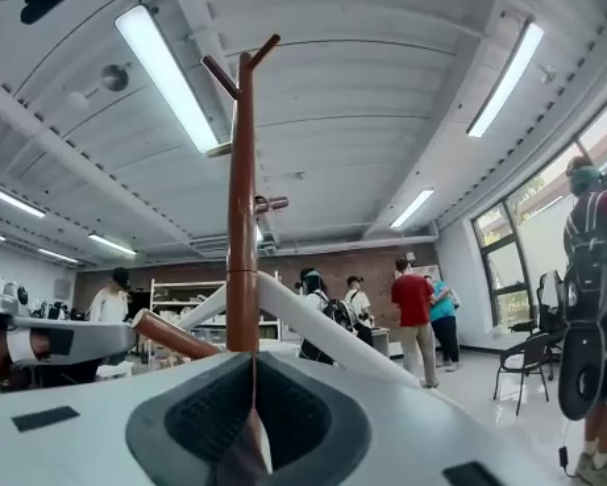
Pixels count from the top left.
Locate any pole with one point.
(241, 211)
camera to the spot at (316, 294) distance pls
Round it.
The spot at (316, 294) sits about 6 ft away.
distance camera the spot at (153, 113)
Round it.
Approximately 4 ft.
